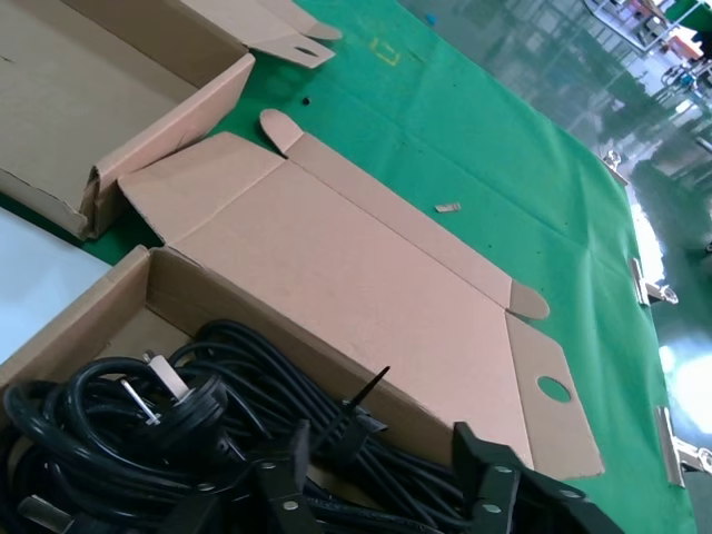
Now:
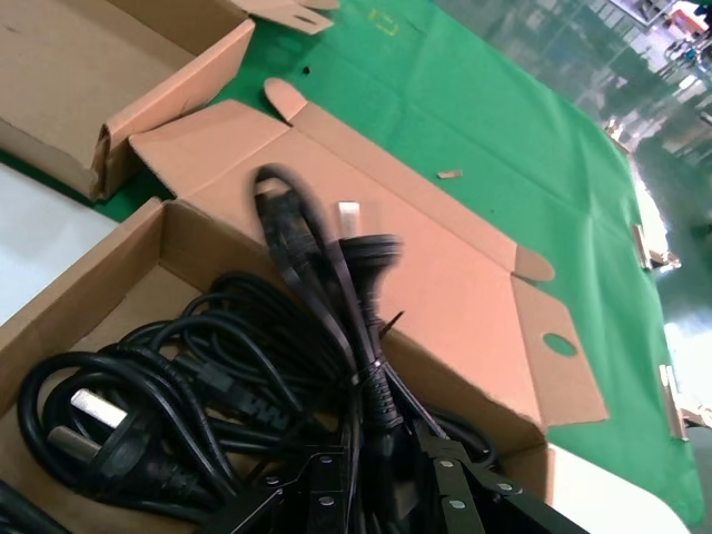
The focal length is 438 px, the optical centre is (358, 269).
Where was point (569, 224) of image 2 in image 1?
[566, 258]
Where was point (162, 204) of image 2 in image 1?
[150, 251]
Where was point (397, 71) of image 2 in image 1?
[397, 101]
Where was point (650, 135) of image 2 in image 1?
[646, 157]
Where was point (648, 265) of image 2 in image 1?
[645, 301]
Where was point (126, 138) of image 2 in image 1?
[116, 180]
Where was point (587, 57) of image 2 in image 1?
[585, 80]
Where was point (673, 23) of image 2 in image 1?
[670, 49]
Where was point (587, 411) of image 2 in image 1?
[583, 462]
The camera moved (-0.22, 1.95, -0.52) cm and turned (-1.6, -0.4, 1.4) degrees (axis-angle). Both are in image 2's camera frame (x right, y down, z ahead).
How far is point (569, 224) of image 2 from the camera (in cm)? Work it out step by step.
Same point in image 1: (566, 258)
Lens distortion: small
Without the rotation = (566, 258) rotated by (1.6, 0.4, -1.4) degrees = (570, 241)
Shift in y = 241 - 224 = 17 px
Pixels from centre = 241 - 269 = -28 px
Depth = (focal length * move down - pixels from centre * move ahead) / shift = (438 * 1.95 - (-28) * (-0.52)) / 17 = (854.1 - 14.56) / 17 = 839.54 / 17 = 49.4 cm
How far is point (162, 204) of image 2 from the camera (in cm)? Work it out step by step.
Same point in image 1: (150, 251)
Lens distortion: small
Without the rotation = (150, 251) rotated by (1.6, 0.4, -1.4) degrees = (153, 244)
Shift in y = 244 - 204 = 40 px
Pixels from centre = 244 - 269 = -25 px
Depth = (focal length * move down - pixels from centre * move ahead) / shift = (438 * 1.95 - (-25) * (-0.52)) / 40 = (854.1 - 13) / 40 = 841.1 / 40 = 21.0 cm
